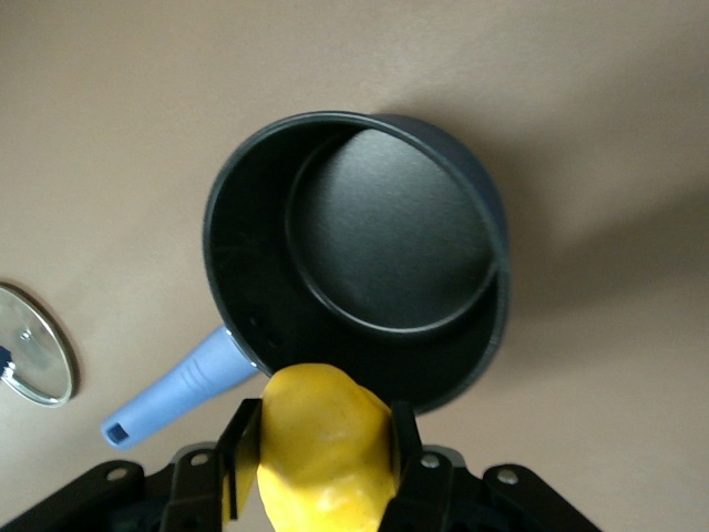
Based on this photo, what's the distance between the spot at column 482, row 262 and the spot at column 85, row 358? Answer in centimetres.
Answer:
47.0cm
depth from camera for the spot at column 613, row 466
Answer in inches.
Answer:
11.4in
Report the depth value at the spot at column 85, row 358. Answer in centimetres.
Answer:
49.7cm
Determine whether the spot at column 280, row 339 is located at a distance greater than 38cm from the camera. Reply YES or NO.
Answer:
NO
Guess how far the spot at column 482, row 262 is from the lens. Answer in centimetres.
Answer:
26.9cm
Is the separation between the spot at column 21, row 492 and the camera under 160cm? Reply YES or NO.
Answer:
YES
